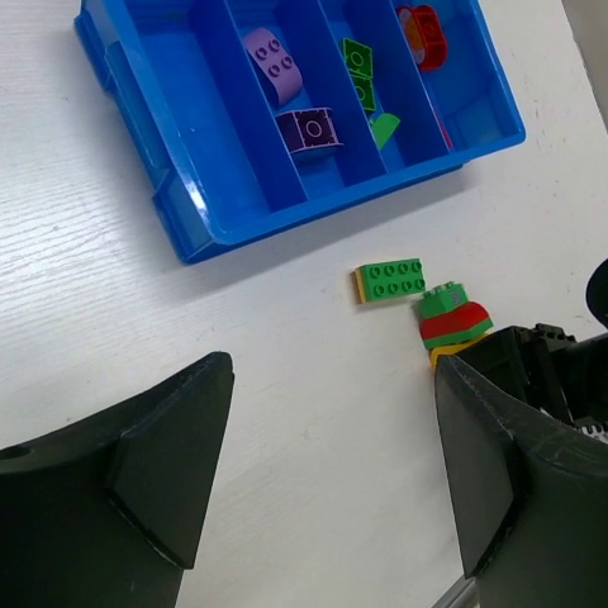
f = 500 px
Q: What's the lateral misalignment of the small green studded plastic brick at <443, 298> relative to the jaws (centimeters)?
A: 8.9 right
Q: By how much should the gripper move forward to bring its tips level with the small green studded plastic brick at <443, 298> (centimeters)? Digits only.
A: 20.8
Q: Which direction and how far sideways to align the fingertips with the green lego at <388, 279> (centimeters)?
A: 3.8 right
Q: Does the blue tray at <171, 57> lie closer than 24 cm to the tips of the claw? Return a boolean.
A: false
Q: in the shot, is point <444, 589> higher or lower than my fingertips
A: lower
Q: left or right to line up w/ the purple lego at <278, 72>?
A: left
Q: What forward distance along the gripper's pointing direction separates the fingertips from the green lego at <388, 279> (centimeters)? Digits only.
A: 21.6
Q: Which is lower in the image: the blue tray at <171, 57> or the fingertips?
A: the fingertips
